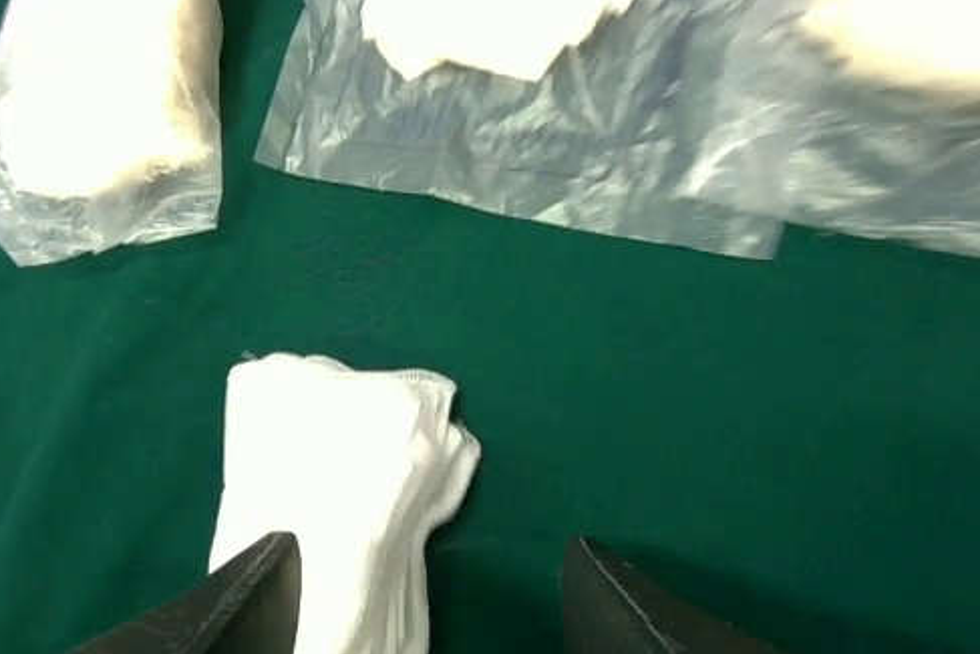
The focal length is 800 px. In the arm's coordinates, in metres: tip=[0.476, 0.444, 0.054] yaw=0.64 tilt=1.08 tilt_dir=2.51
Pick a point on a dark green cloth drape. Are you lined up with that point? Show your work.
Dark green cloth drape: pixel (826, 435)
Spot straight below the gripper: (486, 543)
Error right in the image ≈ 0.069 m
Error up in the image ≈ 0.019 m
Image right, in the arm's axes = (cos(yaw), sin(yaw)) = (cos(0.64), sin(0.64)) = (0.802, 0.597)
Image up, in the arm's axes = (-sin(yaw), cos(yaw)) = (-0.597, 0.802)
Move = error right × image right + error up × image up = 0.069 × (0.802, 0.597) + 0.019 × (-0.597, 0.802) = (0.044, 0.056) m
Goal = tip + move = (0.476, 0.444) + (0.044, 0.056) = (0.520, 0.500) m
Distance to move = √(0.044² + 0.056²) = 0.071 m
Lined up (within 0.02 m)? 0.071 ≥ 0.02, so no
